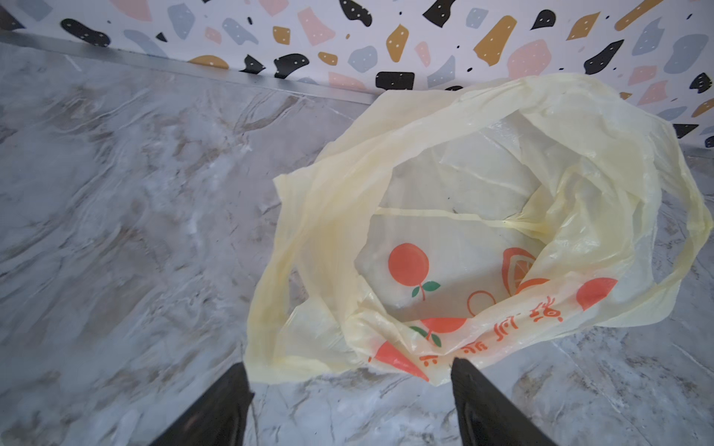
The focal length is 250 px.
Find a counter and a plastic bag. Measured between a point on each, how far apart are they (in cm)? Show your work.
Counter: at (135, 193), depth ≈ 25.0 cm
Plastic bag: at (598, 155), depth ≈ 23.2 cm
Offset across the image ≈ 44.6 cm
Depth offset = 25.0 - 23.2 = 1.8 cm
Distance = sqrt(offset across the image^2 + depth offset^2) = sqrt(44.6^2 + 1.8^2) = 44.6 cm
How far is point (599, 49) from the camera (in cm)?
31.9
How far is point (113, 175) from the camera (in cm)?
25.3
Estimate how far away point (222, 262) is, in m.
0.240
